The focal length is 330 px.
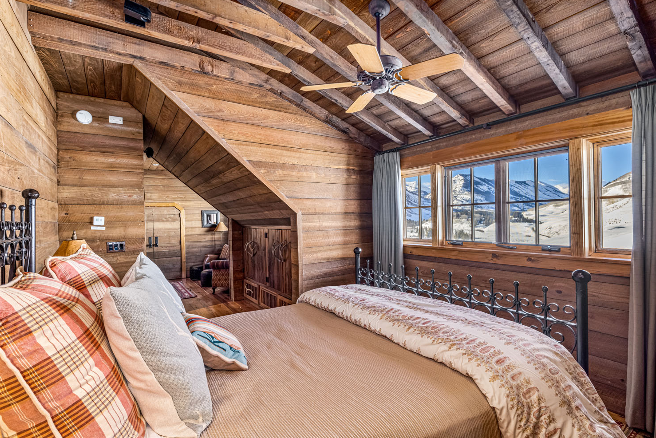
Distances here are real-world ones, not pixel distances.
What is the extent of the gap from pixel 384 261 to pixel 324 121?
65.4 inches

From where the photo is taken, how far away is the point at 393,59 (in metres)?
1.79

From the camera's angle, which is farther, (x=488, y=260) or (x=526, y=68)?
(x=488, y=260)

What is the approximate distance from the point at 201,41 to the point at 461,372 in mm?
2631

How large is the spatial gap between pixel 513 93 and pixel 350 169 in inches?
67.4

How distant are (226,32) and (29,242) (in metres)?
1.94

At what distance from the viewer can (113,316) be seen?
0.86m

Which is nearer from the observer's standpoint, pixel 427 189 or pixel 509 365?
pixel 509 365

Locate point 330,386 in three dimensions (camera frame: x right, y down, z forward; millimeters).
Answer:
(11, 597, 1167)

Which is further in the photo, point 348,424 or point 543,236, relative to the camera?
point 543,236

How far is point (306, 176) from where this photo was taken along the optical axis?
336cm

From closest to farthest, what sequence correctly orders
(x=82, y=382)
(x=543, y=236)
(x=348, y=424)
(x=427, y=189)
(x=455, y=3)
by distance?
1. (x=82, y=382)
2. (x=348, y=424)
3. (x=455, y=3)
4. (x=543, y=236)
5. (x=427, y=189)

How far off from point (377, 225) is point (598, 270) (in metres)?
2.00

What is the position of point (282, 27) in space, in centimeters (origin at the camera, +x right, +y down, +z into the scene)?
(-31, -133, 228)

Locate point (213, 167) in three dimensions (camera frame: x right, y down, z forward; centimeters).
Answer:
(-117, -53, 335)

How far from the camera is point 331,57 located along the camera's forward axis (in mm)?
2405

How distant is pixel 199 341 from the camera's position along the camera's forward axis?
4.03ft

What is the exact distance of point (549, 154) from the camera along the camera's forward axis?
8.64ft

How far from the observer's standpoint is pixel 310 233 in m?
3.41

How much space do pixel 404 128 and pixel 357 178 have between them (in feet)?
2.44

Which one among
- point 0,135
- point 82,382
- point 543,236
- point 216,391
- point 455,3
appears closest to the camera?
point 82,382

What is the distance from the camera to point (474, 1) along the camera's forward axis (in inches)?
73.8

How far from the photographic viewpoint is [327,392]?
3.71 ft
